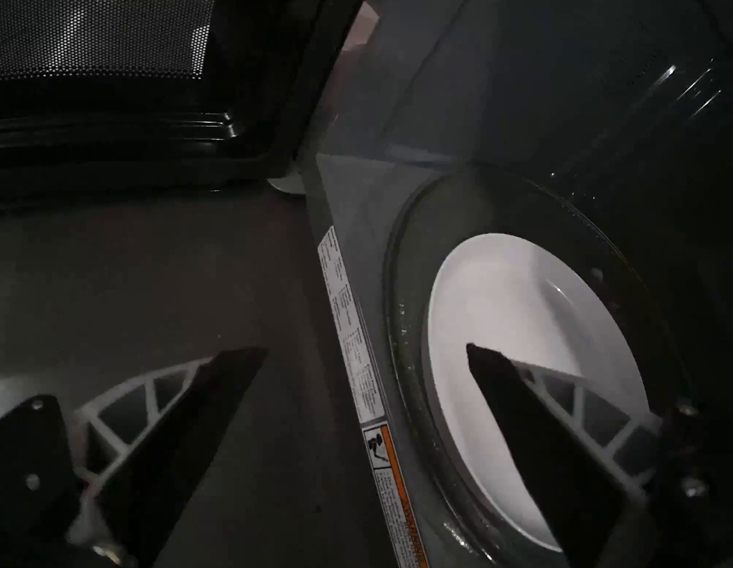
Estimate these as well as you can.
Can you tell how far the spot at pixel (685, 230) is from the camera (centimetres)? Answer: Maybe 30.8cm.
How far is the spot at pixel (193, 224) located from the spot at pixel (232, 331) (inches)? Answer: That's roughly 3.1in.
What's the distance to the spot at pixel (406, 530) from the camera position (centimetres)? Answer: 16.4cm.
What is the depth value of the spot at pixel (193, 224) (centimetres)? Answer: Depth: 22.4cm.
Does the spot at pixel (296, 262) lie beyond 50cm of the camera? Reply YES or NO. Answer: NO
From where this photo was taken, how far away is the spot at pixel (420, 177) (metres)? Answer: That's 0.266m.
